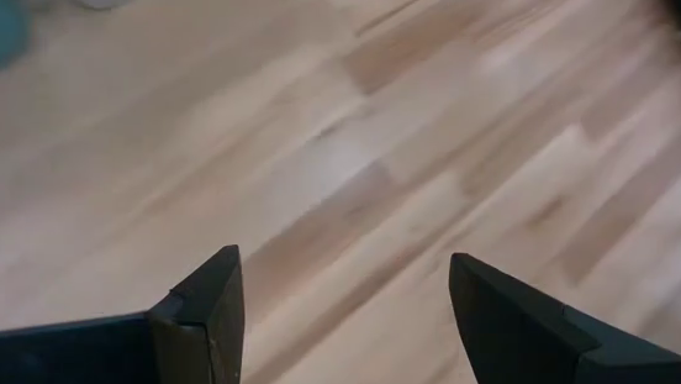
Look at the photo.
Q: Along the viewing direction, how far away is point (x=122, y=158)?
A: Approximately 0.269m.
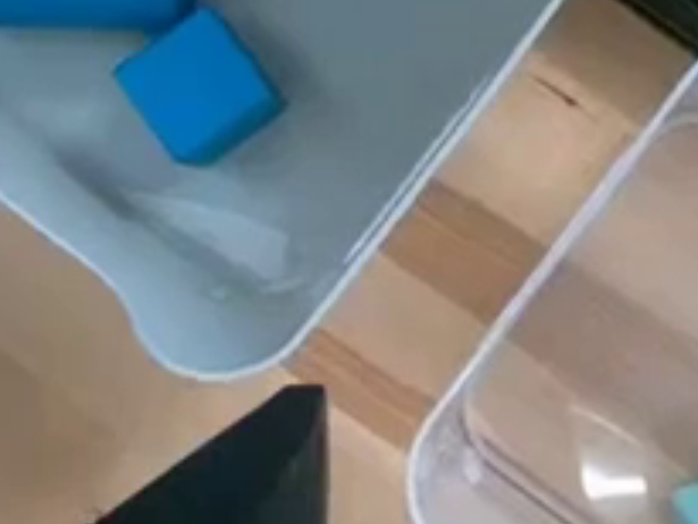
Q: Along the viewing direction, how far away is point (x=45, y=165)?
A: Approximately 0.316m.
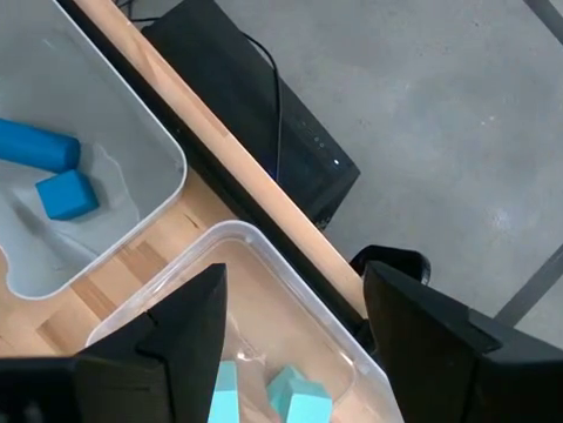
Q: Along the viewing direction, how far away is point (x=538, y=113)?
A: Approximately 1.334m.
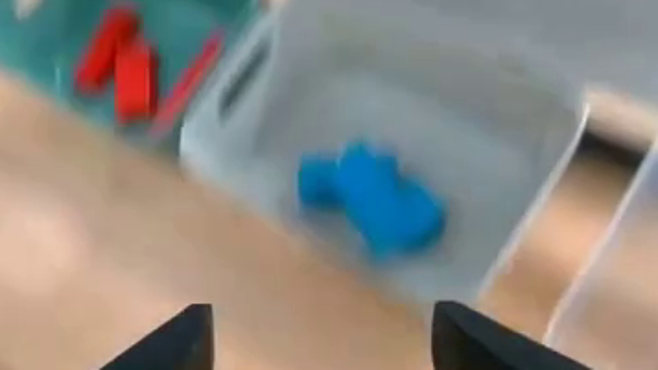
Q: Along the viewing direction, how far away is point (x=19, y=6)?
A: Approximately 0.461m.
